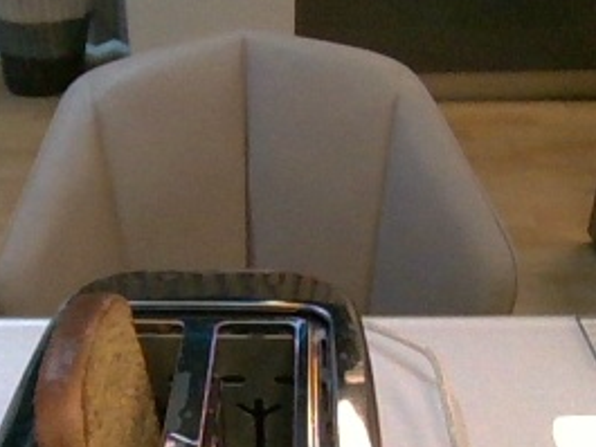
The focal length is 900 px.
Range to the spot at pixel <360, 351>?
404 mm
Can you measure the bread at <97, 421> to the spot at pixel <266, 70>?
667 mm
